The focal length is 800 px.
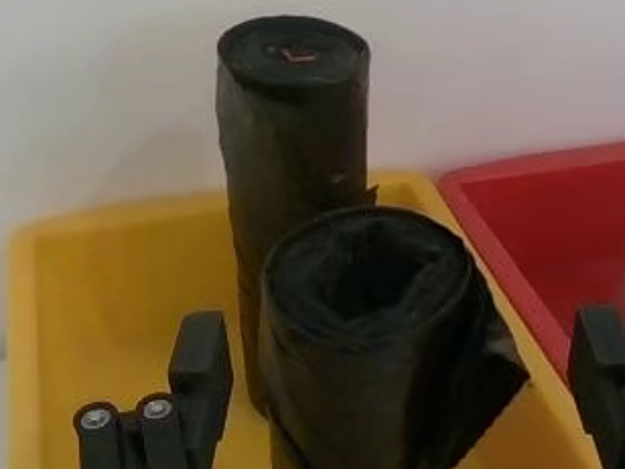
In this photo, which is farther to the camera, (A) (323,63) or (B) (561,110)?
(B) (561,110)

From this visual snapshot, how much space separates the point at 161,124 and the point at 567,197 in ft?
0.680

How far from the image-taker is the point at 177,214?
365 mm

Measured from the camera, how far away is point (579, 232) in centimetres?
42.4

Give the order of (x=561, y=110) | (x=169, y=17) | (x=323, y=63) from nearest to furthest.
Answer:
(x=323, y=63) → (x=169, y=17) → (x=561, y=110)

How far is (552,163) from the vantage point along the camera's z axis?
1.321ft

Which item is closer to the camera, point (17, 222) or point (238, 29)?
point (238, 29)

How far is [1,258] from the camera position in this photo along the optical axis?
37.5cm

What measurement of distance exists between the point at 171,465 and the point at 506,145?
0.302 metres

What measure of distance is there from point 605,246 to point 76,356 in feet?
0.928

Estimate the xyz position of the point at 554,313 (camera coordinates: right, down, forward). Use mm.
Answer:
(125, 41, 403)

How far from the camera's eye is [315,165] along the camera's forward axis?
25.6 cm

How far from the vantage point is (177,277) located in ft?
1.246

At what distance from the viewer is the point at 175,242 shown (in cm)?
37.1

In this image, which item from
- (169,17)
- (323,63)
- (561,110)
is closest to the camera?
(323,63)

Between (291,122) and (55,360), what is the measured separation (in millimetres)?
153

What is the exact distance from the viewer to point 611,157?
40.7 cm

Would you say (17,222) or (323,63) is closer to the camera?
(323,63)

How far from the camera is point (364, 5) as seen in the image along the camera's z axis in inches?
13.26

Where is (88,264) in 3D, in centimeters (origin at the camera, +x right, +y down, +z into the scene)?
(-9.9, 1.4, 36.3)

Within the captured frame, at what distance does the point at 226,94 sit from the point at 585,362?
0.147 meters

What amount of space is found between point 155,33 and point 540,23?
170 millimetres

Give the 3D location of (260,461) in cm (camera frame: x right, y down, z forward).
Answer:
(-2.1, 9.3, 32.5)
